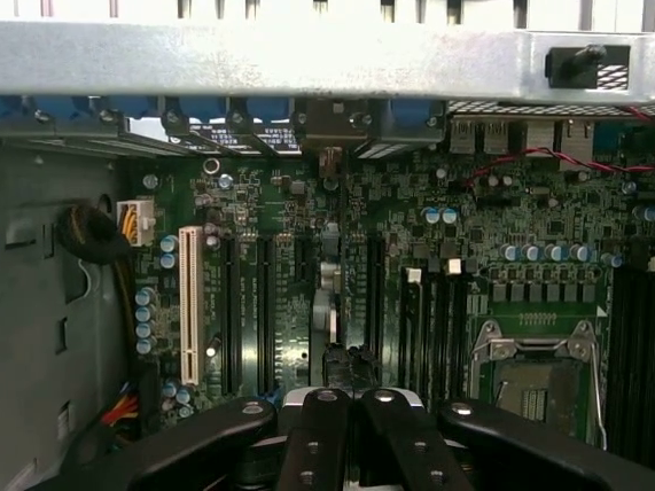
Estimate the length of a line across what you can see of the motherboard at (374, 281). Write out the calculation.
Physical span ≈ 27.4 cm
Opposite edges: (137, 280), (614, 283)
Span in the image = √((614 − 137)² + (283 − 280)²) = 477 px
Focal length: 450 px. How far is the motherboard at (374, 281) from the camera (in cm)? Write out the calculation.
Depth = focal length × physical span ÷ span in the image = 450 × 27.4 ÷ 477 = 25.8 cm
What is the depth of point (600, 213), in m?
0.257
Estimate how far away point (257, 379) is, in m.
0.257
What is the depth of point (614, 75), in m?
0.104
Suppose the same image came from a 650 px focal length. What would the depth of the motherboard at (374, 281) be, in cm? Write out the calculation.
Depth = focal length × physical span ÷ span in the image = 650 × 27.4 ÷ 477 = 37.3 cm
